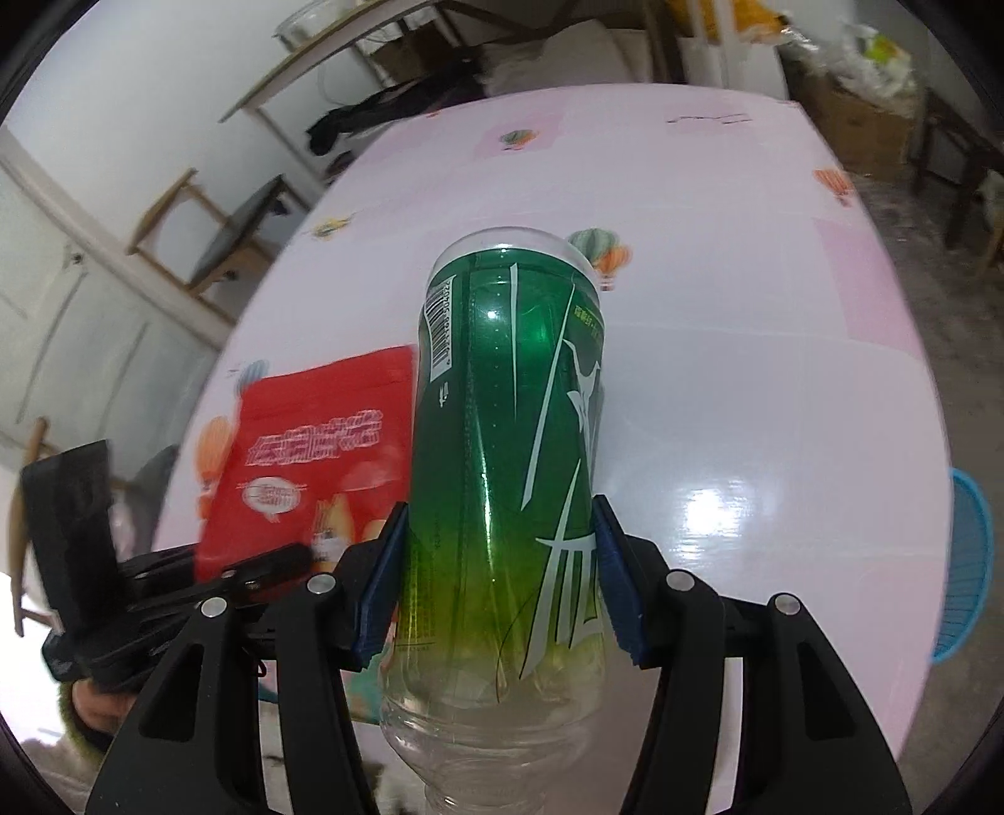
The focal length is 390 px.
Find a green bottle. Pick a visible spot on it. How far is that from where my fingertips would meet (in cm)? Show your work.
Where the fingertips would meet: pixel (500, 521), depth ≈ 12.9 cm
Green bottle: pixel (493, 680), depth ≈ 7.9 cm
Forward = object depth - fingertip depth = 7.9 - 12.9 = -5.0 cm
Right of the fingertips ≈ -0.2 cm
Down from the fingertips ≈ 2.9 cm
Distance = sqrt(forward^2 + right^2 + down^2) = sqrt((-5.0)^2 + (-0.2)^2 + 2.9^2) = 5.8 cm
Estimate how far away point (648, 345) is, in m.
0.171
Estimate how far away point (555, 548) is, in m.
0.093
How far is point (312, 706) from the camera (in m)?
0.045
